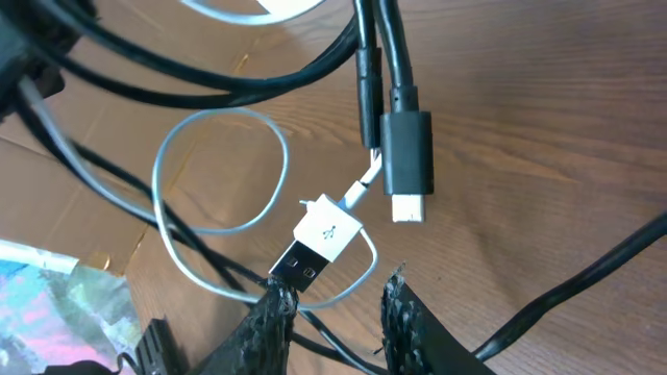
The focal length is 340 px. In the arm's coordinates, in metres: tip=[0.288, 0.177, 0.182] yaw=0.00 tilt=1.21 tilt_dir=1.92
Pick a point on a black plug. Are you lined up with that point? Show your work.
Black plug: pixel (406, 156)
Spot straight below the gripper: below the image
Error right in the image ~ 0.030 m
Error up in the image ~ 0.040 m
Image right, in the arm's axes = (cos(yaw), sin(yaw)) = (cos(0.00), sin(0.00)) = (1.000, 0.000)
Image up, in the arm's axes = (-sin(yaw), cos(yaw)) = (0.000, 1.000)
Move = error right * image right + error up * image up = 0.030 * (1.000, 0.000) + 0.040 * (0.000, 1.000) = (0.030, 0.040) m
New position = tip + move = (0.288, 0.177) + (0.030, 0.040) = (0.318, 0.217) m
Distance to move = sqrt(0.030**2 + 0.040**2) = 0.050 m
Lined up (within 0.02 m)? 0.050 >= 0.02, so no
